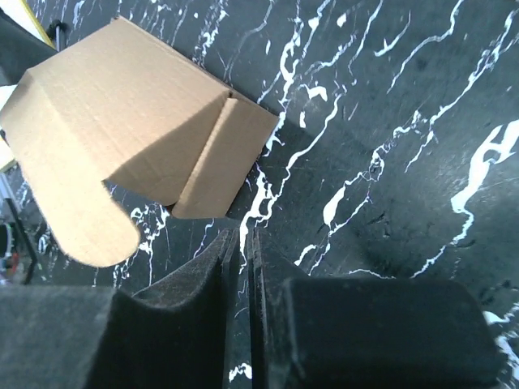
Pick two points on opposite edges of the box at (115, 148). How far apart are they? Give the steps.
True span ≈ 20.1 cm
Opposite edges: (19, 85), (219, 216)
Span in pixels = √((219 - 19)² + (216 - 85)²) = 239 px
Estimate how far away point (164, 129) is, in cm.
18.4
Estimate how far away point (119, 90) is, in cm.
21.6
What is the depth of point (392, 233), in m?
0.181
